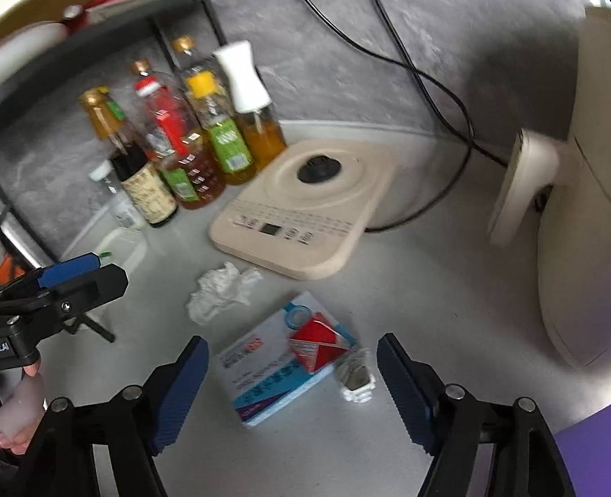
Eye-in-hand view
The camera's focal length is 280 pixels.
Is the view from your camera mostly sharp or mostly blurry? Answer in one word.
Sharp
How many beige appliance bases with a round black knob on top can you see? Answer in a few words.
Just one
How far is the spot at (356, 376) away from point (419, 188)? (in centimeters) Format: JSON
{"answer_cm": 24.6}
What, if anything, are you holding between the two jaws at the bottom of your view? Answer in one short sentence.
The jaws are open and not holding anything.
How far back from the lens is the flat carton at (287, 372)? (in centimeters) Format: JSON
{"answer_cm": 18.5}
